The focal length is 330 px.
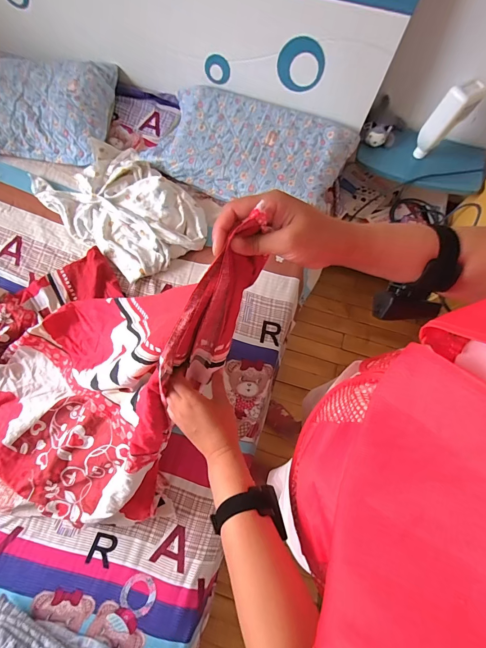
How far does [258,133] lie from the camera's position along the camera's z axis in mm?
1175

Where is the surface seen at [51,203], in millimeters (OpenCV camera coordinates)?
(-657, -404, 1108)

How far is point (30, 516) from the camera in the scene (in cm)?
79.5

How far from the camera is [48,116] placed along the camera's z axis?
113.7 cm

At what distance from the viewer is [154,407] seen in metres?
0.522

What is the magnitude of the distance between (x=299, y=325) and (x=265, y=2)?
1075 millimetres

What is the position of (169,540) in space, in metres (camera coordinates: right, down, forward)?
(-0.196, 0.572, 0.824)

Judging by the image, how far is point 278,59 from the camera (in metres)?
1.136

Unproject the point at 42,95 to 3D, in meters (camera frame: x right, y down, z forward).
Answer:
(-0.705, -0.788, 1.157)

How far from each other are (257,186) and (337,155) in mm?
308

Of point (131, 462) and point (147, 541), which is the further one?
point (147, 541)

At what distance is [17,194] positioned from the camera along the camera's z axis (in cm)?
112.5

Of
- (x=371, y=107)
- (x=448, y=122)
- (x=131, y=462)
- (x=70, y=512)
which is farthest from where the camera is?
(x=371, y=107)

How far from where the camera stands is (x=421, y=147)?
1296 millimetres

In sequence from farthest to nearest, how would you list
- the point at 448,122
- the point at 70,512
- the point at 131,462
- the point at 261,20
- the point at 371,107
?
the point at 371,107 → the point at 448,122 → the point at 261,20 → the point at 70,512 → the point at 131,462

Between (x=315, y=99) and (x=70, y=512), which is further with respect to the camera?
(x=315, y=99)

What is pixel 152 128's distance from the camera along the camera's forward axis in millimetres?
1270

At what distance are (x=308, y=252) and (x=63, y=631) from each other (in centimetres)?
101.6

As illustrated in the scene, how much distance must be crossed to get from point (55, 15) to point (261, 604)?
5.588 feet

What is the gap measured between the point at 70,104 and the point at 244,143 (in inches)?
24.33

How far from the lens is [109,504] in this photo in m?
0.713

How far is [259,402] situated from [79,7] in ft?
4.605
